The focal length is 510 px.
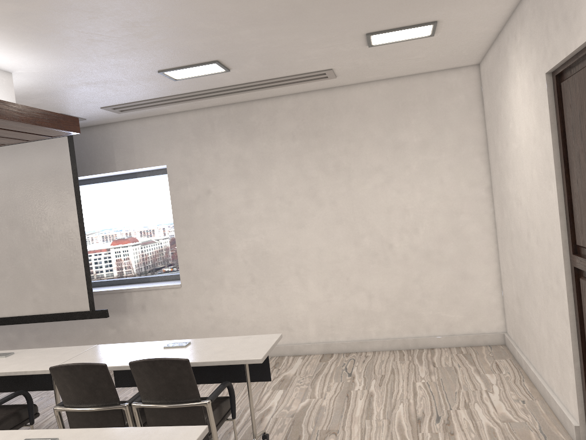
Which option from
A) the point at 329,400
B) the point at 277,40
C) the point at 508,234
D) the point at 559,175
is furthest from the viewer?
the point at 508,234

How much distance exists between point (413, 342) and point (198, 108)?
3.55 m

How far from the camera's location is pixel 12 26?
296cm

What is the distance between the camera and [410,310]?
5523mm

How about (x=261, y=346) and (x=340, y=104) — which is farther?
(x=340, y=104)

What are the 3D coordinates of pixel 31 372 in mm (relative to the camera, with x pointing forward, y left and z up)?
(3505, 1808, -1052)

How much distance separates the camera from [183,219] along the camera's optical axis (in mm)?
5991

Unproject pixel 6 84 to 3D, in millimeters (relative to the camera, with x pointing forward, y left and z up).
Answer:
(3726, 2107, 995)

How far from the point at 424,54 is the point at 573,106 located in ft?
6.59

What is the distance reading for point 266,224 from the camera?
5.79 metres

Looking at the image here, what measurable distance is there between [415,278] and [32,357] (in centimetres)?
371

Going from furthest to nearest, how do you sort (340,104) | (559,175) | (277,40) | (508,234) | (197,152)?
(197,152)
(340,104)
(508,234)
(277,40)
(559,175)

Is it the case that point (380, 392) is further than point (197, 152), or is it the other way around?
point (197, 152)

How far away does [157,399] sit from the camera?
298 centimetres

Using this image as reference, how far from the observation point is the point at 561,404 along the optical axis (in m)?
3.54

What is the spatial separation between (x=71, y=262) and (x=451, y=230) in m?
4.15

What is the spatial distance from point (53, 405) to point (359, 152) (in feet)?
13.3

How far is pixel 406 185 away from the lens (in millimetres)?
5459

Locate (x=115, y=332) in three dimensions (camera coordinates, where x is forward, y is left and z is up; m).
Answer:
(6.25, 2.19, -1.38)

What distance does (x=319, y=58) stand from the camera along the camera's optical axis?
4.36 metres

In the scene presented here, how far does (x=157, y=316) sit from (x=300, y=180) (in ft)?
7.83

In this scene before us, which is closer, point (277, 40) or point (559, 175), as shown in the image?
point (559, 175)

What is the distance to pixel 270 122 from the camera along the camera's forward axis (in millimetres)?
5715
